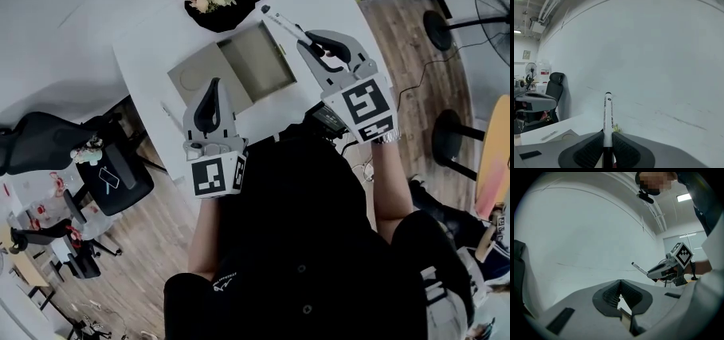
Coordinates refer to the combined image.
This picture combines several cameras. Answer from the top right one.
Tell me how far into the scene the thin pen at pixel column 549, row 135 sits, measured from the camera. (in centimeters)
The depth is 25.8 cm.
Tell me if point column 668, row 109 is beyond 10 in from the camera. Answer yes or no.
Yes.
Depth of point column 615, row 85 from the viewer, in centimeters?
Estimated at 54.7 cm.
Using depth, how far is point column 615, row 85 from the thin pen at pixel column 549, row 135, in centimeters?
I get 61.2 cm.
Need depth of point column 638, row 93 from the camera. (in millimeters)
475 mm, roughly.
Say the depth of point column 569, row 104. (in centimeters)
Approximately 82.6 cm.
